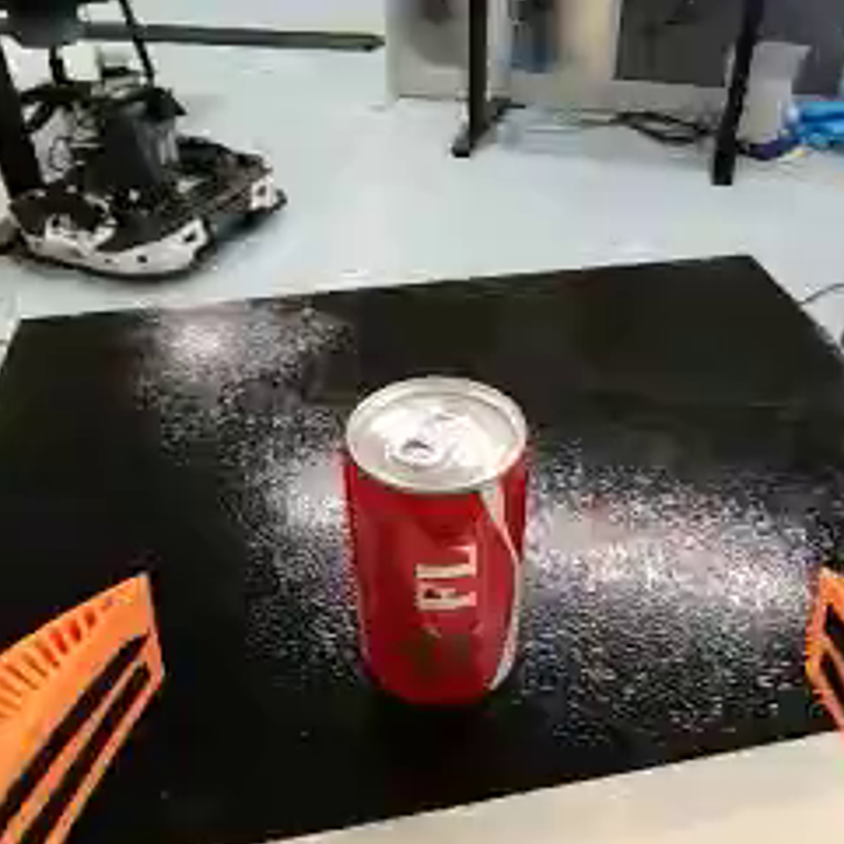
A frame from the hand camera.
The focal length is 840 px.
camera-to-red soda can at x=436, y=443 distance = 25.2 centimeters
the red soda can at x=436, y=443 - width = 5.3 centimeters
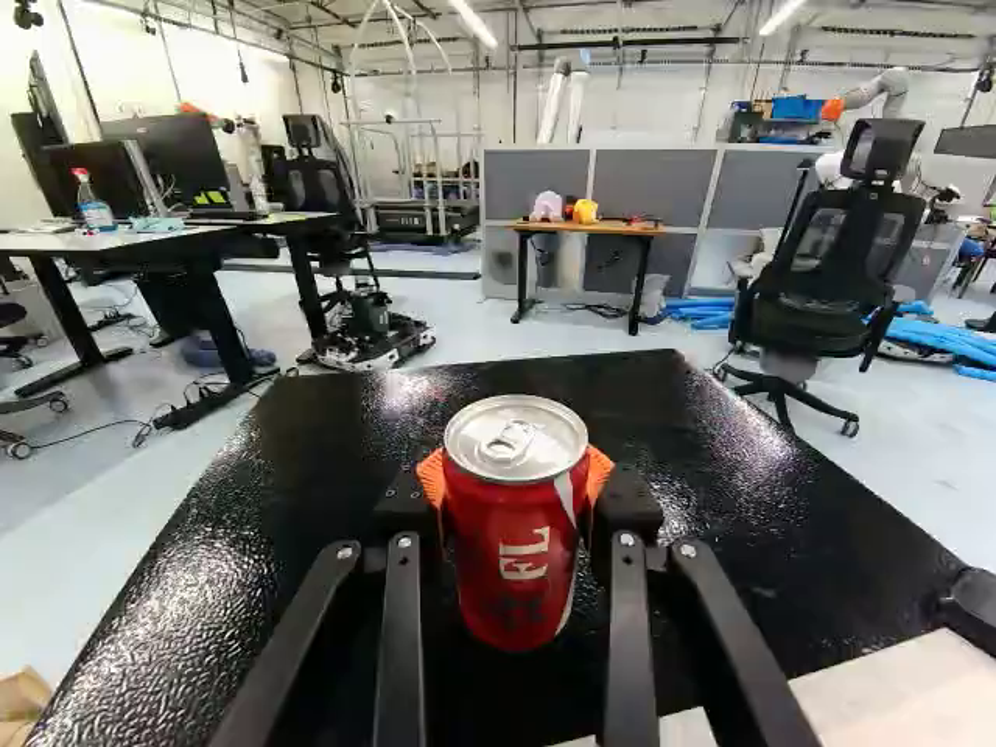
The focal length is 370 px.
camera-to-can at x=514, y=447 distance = 13.7 centimeters
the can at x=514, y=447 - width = 4.8 centimeters
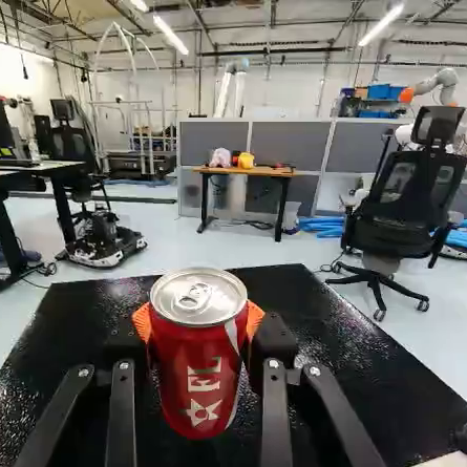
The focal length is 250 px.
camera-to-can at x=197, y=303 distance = 13.9 centimeters
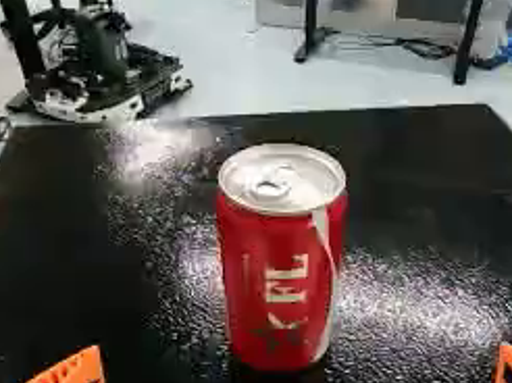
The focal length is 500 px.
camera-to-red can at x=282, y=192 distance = 20.9 centimeters
